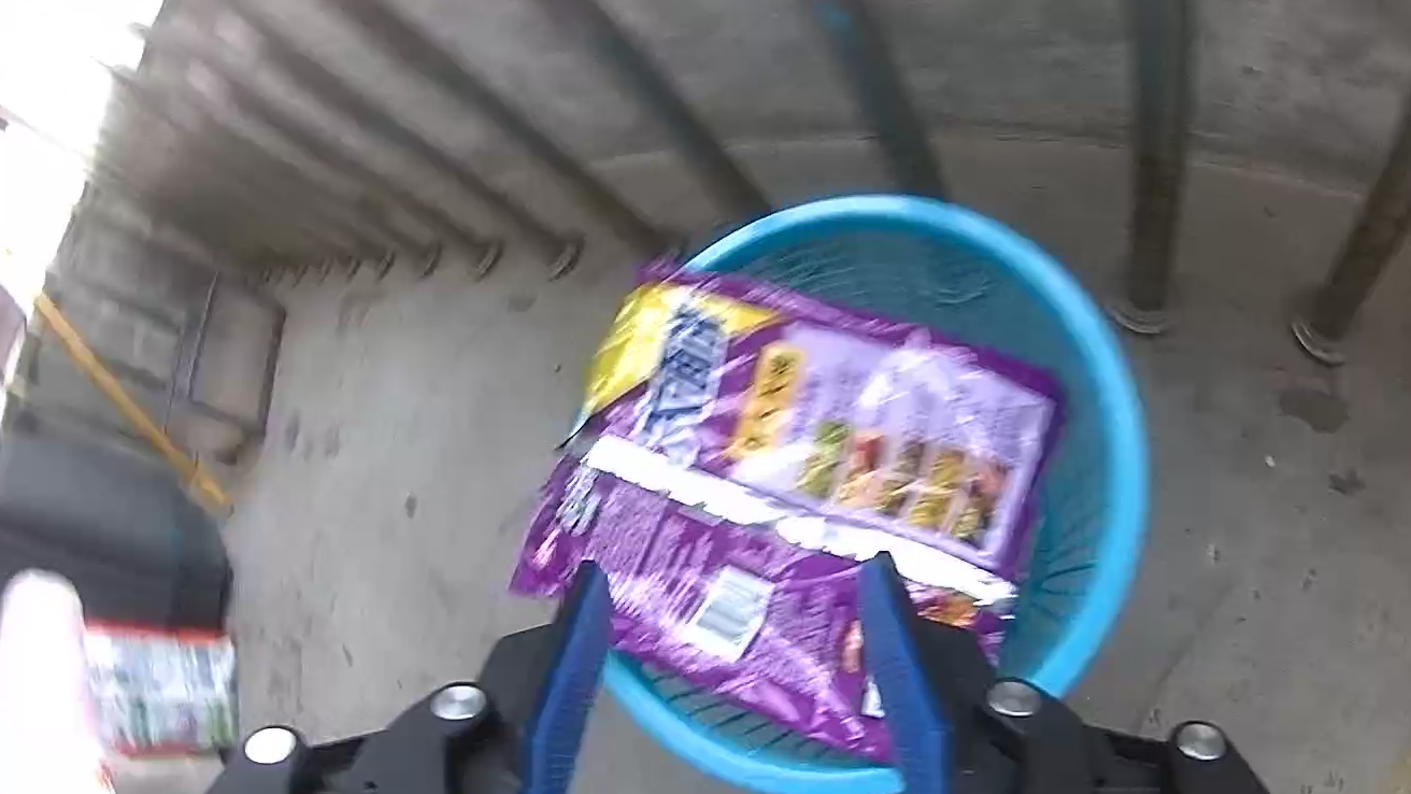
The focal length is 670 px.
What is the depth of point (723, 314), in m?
0.279
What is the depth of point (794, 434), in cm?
26.3
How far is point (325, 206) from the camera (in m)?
0.770
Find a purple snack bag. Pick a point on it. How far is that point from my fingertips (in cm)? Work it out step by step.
Where the fingertips would meet: at (740, 597), depth ≈ 12.9 cm
Purple snack bag: at (764, 438), depth ≈ 26.6 cm
Forward = object depth − fingertip depth = 26.6 − 12.9 = 13.7 cm
Right of the fingertips ≈ 1.0 cm
Down from the fingertips ≈ -2.7 cm
Distance = √(forward² + right² + down²) = √(13.7² + 1.0² + (-2.7)²) = 14.0 cm
